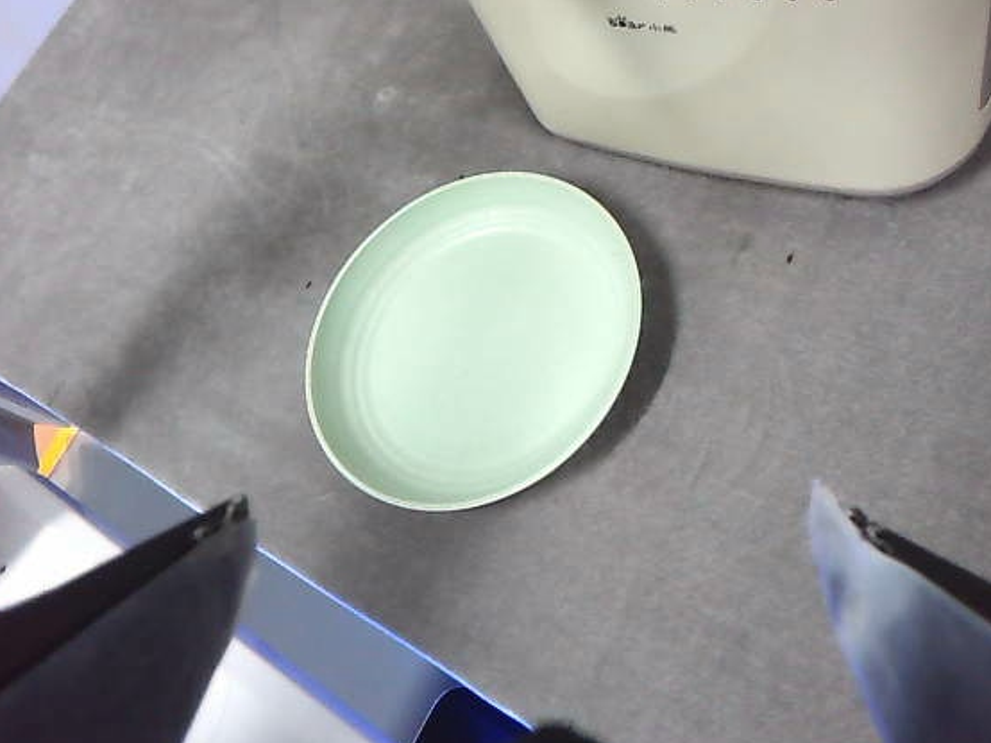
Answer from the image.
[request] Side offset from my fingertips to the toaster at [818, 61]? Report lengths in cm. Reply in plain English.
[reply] To line the gripper up with the toaster at [818, 61], it needs to move 10.8 cm right.
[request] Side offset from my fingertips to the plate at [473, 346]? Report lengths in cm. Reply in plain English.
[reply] To line the gripper up with the plate at [473, 346], it needs to move 3.7 cm left.
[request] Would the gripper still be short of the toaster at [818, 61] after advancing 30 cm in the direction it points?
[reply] No.
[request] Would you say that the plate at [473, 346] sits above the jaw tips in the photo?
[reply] Yes.
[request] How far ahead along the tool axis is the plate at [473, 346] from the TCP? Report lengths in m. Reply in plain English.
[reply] In the pointing direction, the distance still to close between the jaws and the plate at [473, 346] is 0.307 m.
